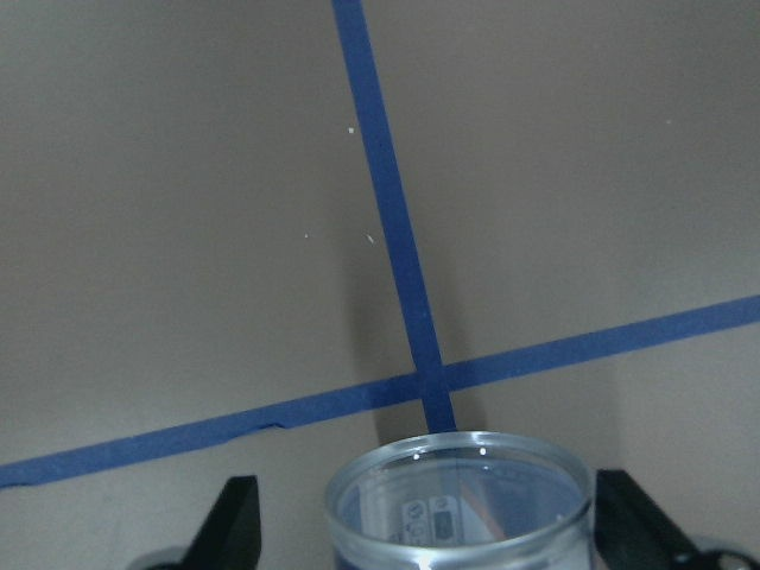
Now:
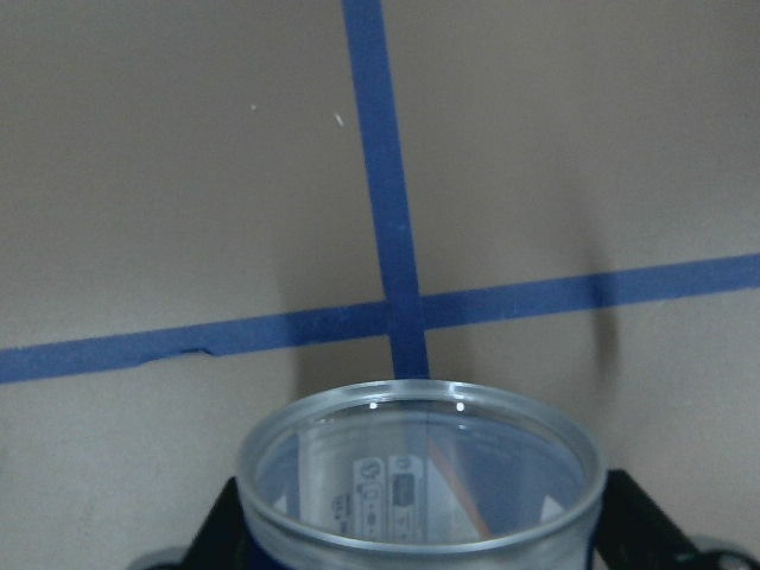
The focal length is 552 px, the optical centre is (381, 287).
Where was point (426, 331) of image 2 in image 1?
[450, 393]
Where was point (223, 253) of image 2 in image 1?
[288, 347]
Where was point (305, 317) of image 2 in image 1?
[355, 391]
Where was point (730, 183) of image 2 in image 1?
[668, 258]
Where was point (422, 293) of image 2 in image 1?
[444, 364]
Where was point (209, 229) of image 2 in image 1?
[276, 329]
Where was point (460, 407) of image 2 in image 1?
[482, 452]
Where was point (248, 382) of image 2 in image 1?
[314, 448]
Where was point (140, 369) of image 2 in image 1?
[227, 445]
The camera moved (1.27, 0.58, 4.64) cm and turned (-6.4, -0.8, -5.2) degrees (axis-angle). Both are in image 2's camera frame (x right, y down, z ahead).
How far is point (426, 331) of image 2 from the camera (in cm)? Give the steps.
In image 1: (450, 393)
Lens distortion: small
Without the rotation = (450, 393) rotated by (6.4, 0.8, 5.2) degrees = (450, 336)
Disparity in x = 450 − 426 = 24 px
Pixels from centre = 450 − 381 = 69 px
Depth = (focal length × move right − pixels from centre × move ahead) ÷ disparity = (552 × 1.27 − 69 × 4.64) ÷ 24 = (701.04 − 320.16) ÷ 24 = 380.88 ÷ 24 = 15.9 cm
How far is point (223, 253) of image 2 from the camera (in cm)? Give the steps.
In image 1: (288, 347)
Lens distortion: small
Without the rotation = (288, 347) rotated by (6.4, 0.8, 5.2) degrees = (294, 277)
Disparity in x = 294 − 223 = 71 px
Pixels from centre = 294 − 381 = -87 px
Depth = (focal length × move right − pixels from centre × move ahead) ÷ disparity = (552 × 1.27 − (-87) × 4.64) ÷ 71 = (701.04 − (-403.68)) ÷ 71 = 1104.72 ÷ 71 = 15.6 cm
